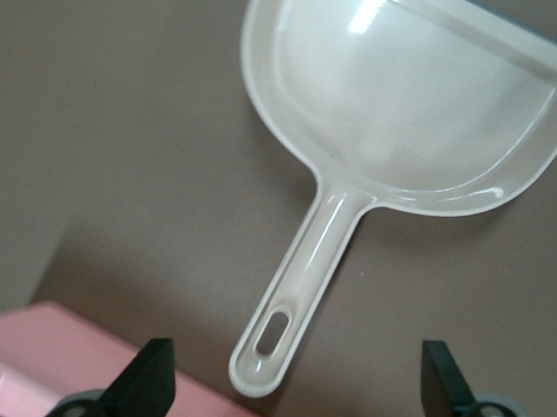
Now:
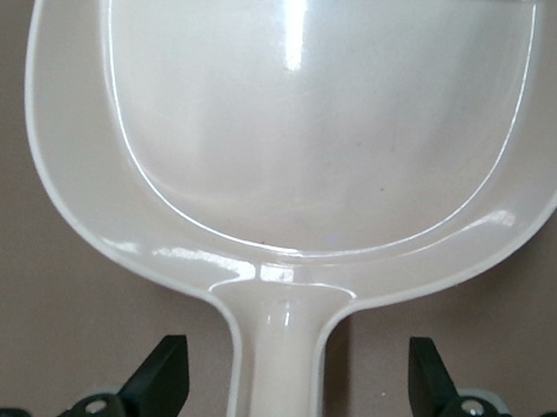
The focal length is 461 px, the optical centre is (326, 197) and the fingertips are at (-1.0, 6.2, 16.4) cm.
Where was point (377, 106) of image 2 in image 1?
[437, 107]
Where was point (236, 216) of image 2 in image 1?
[323, 133]
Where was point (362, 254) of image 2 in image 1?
[390, 191]
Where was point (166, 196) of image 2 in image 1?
[288, 104]
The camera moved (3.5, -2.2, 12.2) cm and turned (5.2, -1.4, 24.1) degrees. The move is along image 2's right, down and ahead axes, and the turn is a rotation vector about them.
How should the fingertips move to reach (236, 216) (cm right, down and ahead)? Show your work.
In image 1: (323, 133)
Lens distortion: small
Without the rotation = (323, 133) rotated by (-5.2, 1.4, -24.1) degrees = (317, 178)
Parallax in x = 317 − 236 = 81 px
Pixels from centre = 317 − 326 = -9 px
Depth = (focal length × move right − pixels from centre × move ahead) ÷ parallax = (461 × 3.5 − (-9) × 12.2) ÷ 81 = (1613.5 − (-109.8)) ÷ 81 = 1723.3 ÷ 81 = 21.3 cm
Right of the camera = (x − centre x) × depth ÷ focal length = (236 − 326) × 21.3 ÷ 461 = -4.2 cm
Down from the camera = (y − centre y) × depth ÷ focal length = (216 − 197) × 21.3 ÷ 461 = 0.9 cm
From the fingertips = (right, down, depth) − fingertips = (-4.2, 0.9, 21.3) − (-1.0, 6.2, 16.4) = (-3.2, -5.3, 4.9) cm
Between the fingers? no
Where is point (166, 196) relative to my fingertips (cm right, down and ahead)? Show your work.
In image 1: (288, 104)
Lens distortion: small
Without the rotation = (288, 104) rotated by (-5.2, 1.4, -24.1) degrees = (274, 167)
Parallax in x = 274 − 166 = 108 px
Pixels from centre = 274 − 326 = -52 px
Depth = (focal length × move right − pixels from centre × move ahead) ÷ parallax = (461 × 3.5 − (-52) × 12.2) ÷ 108 = (1613.5 − (-634.4)) ÷ 108 = 2247.9 ÷ 108 = 20.8 cm
Right of the camera = (x − centre x) × depth ÷ focal length = (166 − 326) × 20.8 ÷ 461 = -7.2 cm
Down from the camera = (y − centre y) × depth ÷ focal length = (196 − 197) × 20.8 ÷ 461 = 0.0 cm
From the fingertips = (right, down, depth) − fingertips = (-7.2, 0.0, 20.8) − (-1.0, 6.2, 16.4) = (-6.2, -6.2, 4.4) cm
Between the fingers? no
